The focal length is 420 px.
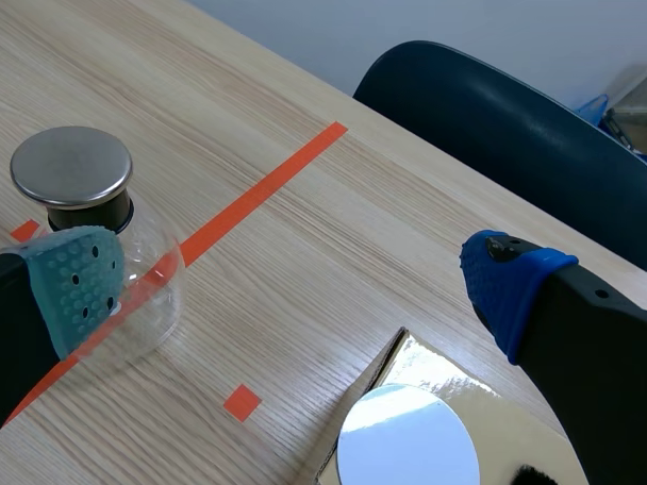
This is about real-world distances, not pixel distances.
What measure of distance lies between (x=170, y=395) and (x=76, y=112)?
0.314 metres

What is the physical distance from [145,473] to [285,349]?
0.121 meters

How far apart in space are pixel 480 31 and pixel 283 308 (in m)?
1.246

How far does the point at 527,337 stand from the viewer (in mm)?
91

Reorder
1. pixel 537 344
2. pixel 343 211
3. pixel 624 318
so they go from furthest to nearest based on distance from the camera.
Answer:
1. pixel 343 211
2. pixel 537 344
3. pixel 624 318

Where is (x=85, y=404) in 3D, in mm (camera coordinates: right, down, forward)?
(-156, 106, 274)

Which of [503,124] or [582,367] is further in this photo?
[503,124]

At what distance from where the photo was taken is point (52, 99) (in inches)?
16.92

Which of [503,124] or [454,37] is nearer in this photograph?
[503,124]

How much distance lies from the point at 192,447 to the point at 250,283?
0.426ft

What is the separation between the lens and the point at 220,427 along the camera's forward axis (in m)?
0.284

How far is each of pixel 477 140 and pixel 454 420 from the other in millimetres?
416

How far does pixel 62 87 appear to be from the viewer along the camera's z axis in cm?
44.3

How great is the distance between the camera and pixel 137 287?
0.824 feet

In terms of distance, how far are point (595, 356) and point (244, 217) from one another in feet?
1.139

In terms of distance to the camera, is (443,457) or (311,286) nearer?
(443,457)

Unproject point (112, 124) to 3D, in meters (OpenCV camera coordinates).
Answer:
(-0.217, -0.121, 0.427)

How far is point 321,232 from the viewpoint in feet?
1.323

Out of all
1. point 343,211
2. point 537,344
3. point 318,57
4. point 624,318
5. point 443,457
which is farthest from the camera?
point 318,57

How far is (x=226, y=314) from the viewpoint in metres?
0.333

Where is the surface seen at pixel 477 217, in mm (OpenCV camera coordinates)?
(173, -28, 465)

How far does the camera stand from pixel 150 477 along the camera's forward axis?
0.851 feet

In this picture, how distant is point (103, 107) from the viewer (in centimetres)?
43.9
